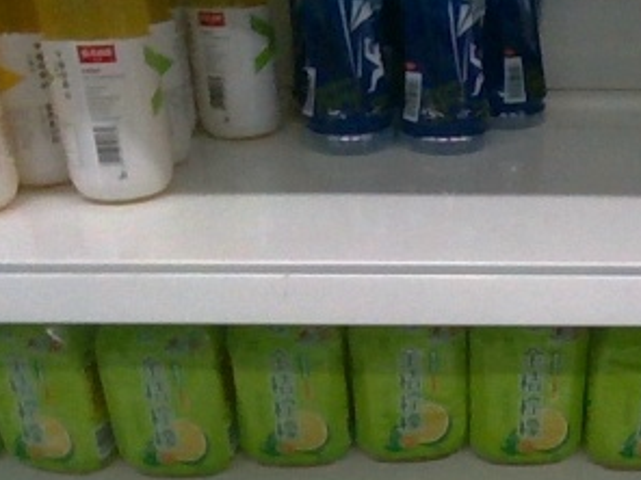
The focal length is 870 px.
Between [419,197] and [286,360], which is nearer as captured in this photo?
[419,197]

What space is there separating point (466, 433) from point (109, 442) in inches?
12.03

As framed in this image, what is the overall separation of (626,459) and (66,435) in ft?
1.544

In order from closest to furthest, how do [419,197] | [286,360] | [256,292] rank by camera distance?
[256,292] → [419,197] → [286,360]

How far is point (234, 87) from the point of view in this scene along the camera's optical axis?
0.719 meters

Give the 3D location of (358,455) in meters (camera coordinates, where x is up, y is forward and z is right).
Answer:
(-0.189, 0.750, 0.033)

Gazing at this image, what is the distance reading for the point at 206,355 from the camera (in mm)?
703

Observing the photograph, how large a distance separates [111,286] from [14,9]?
0.204 meters

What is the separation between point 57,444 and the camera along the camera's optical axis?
2.467 ft

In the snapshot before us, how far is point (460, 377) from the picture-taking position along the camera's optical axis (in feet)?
2.308

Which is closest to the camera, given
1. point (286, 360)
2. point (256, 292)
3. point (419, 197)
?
point (256, 292)

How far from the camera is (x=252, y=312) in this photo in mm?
512

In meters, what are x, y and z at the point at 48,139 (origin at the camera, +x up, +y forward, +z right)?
(0.066, 0.636, -0.180)

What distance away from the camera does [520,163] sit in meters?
0.652

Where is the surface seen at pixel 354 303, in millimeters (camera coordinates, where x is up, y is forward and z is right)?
(-37, 502, 20)

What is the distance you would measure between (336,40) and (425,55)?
0.066 meters

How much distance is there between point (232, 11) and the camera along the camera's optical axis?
2.298ft

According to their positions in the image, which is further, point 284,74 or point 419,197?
point 284,74

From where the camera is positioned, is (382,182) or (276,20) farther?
(276,20)

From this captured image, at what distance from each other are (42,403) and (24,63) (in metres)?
0.277

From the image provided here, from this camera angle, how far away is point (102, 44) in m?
0.568

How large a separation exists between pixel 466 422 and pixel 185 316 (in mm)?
309

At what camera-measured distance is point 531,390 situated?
0.684 meters
